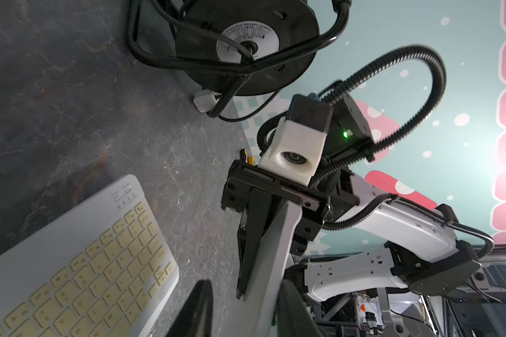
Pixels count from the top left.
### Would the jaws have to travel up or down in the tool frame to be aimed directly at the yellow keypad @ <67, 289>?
Down

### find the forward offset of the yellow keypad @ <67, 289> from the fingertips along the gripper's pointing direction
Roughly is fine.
Roughly 8 centimeters

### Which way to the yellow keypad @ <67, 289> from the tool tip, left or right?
Left

